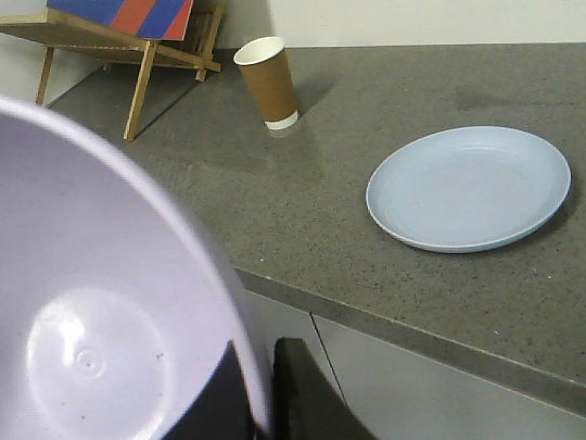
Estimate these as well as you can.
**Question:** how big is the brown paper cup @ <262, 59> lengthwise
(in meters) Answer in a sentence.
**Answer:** At its longest, the brown paper cup @ <262, 59> measures roughly 0.151 m.

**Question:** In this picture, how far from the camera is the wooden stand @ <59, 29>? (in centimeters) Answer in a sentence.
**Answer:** The wooden stand @ <59, 29> sits 101.2 cm from the camera.

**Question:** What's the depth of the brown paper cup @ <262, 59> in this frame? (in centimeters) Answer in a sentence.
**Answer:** Measured from the camera, the brown paper cup @ <262, 59> is 91.6 cm away.

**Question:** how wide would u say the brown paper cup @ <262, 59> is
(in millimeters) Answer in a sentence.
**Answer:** The span of the brown paper cup @ <262, 59> from edge to edge is 70 mm.

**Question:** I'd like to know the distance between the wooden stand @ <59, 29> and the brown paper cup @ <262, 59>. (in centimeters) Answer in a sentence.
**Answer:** The actual distance between the wooden stand @ <59, 29> and the brown paper cup @ <262, 59> is close to 40.4 cm.

